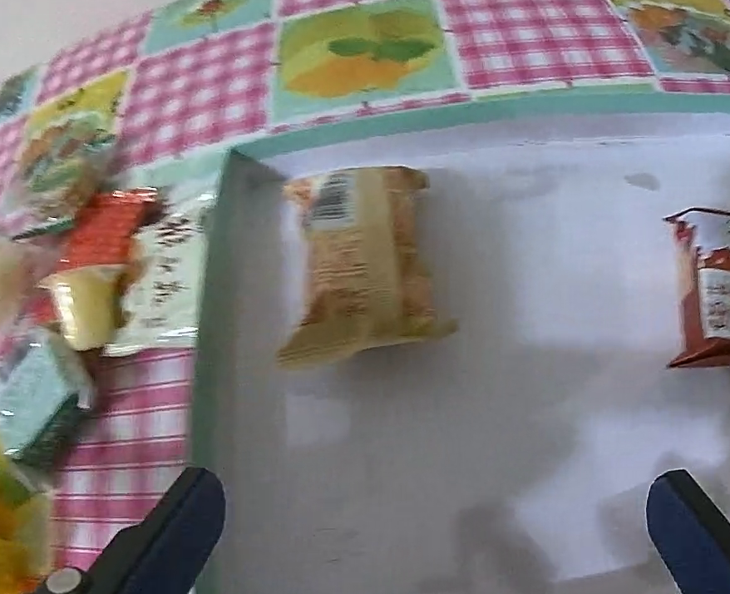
The distance of the tan packet at (358, 268) from the red packet at (729, 288) is about 15.0 centimetres.
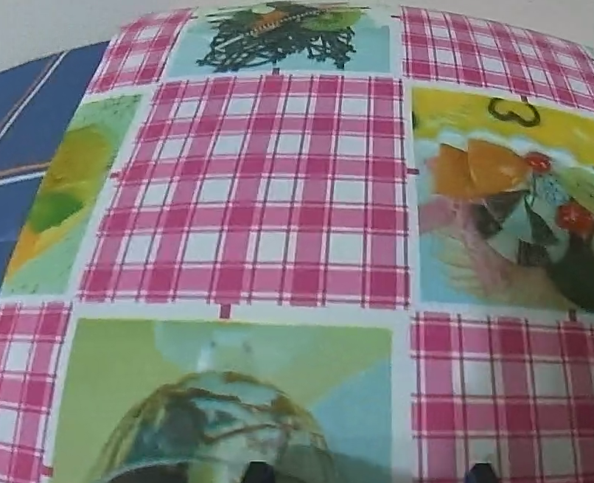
The distance of the surface at (295, 281) from the checked tablecloth at (259, 198) is about 4.0 centimetres.
